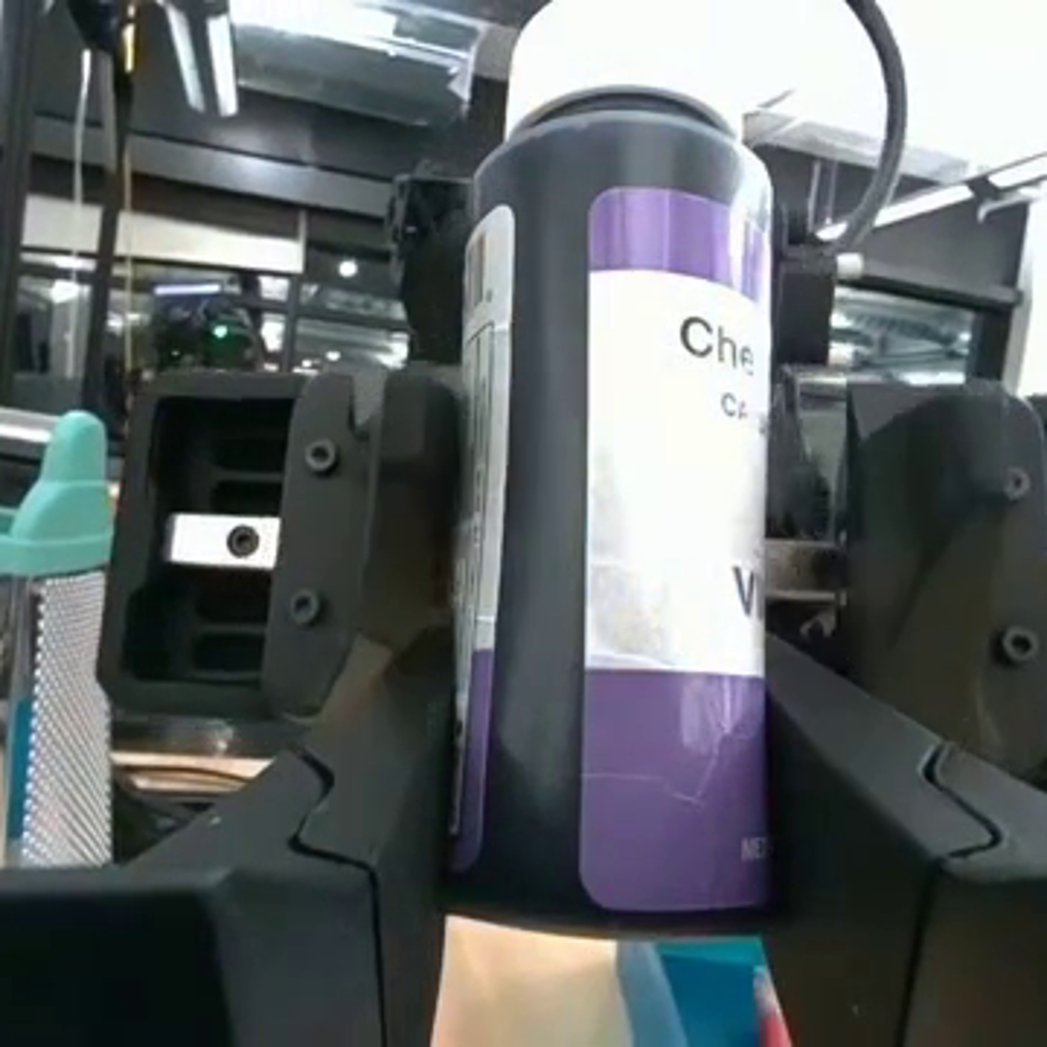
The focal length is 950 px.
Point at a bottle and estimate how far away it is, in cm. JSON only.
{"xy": [609, 818], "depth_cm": 8.2}
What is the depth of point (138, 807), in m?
0.56
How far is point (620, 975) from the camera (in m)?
0.48
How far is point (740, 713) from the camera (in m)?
0.09
